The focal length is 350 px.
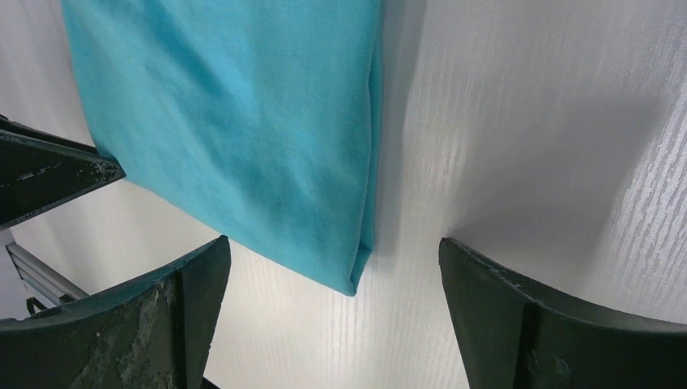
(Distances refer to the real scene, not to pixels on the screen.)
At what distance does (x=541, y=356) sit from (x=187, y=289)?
95 millimetres

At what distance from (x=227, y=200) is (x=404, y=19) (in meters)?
0.13

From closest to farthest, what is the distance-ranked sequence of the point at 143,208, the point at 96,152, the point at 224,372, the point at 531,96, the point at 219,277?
the point at 531,96
the point at 219,277
the point at 96,152
the point at 143,208
the point at 224,372

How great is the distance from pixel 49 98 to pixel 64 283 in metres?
0.34

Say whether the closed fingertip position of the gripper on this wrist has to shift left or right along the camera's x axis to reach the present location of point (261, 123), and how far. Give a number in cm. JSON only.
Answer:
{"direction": "left", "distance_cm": 3.6}

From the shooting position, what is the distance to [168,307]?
0.308 ft

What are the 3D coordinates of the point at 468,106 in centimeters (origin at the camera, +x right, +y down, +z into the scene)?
(4.4, -3.2, 12.4)

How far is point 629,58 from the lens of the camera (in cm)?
9.6

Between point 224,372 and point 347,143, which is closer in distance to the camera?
point 347,143

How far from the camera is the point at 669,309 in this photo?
113mm

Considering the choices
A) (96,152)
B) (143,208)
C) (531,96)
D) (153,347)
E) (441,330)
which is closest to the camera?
(153,347)

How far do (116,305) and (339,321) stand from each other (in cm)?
14.4

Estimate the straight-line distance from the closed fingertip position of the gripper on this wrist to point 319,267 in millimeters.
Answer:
28

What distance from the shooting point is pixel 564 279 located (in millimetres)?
127

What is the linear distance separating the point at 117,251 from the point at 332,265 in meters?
0.29

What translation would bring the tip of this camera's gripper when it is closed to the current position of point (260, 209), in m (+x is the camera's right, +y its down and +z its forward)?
(-0.039, -0.014, 0.031)

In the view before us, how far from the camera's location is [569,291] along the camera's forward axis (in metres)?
0.13

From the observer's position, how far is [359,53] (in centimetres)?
12.8

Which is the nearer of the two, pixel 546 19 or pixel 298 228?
pixel 546 19

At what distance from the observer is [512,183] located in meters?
0.12

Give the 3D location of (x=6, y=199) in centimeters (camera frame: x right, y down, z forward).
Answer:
(-20.9, 0.2, 21.5)

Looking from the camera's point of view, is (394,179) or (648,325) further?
(394,179)

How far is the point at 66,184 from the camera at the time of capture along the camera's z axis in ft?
0.76

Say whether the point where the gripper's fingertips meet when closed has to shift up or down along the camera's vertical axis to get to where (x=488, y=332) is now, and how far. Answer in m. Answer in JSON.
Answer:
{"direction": "down", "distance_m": 0.019}

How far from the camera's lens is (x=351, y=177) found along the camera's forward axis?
0.15m

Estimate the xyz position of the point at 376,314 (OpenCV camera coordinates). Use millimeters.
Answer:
(17, 62, 186)

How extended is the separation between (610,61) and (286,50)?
114mm
